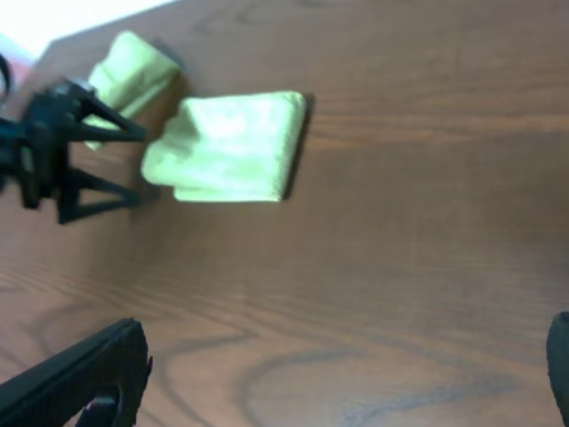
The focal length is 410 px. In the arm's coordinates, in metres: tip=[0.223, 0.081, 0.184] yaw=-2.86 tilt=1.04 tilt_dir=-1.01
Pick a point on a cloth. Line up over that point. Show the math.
Cloth: at (219, 156)
Spot straight below the gripper: (477, 412)
Gap right in the image ≈ -0.209 m
Gap up in the image ≈ 0.232 m
Image right, in the arm's axes = (cos(yaw), sin(yaw)) = (cos(-2.86), sin(-2.86)) = (-0.961, -0.278)
Image up, in the arm's axes = (-sin(yaw), cos(yaw)) = (0.278, -0.961)
Move = gap right × image right + gap up × image up = -0.209 × (-0.961, -0.278) + 0.232 × (0.278, -0.961) = (0.265, -0.165) m
Target = tip + move = (0.223, 0.081) + (0.265, -0.165) = (0.488, -0.084) m
Distance to move = √(0.265² + (-0.165)²) = 0.312 m
Lined up before moving (within 0.02 m)? 0.312 ≥ 0.02, so no
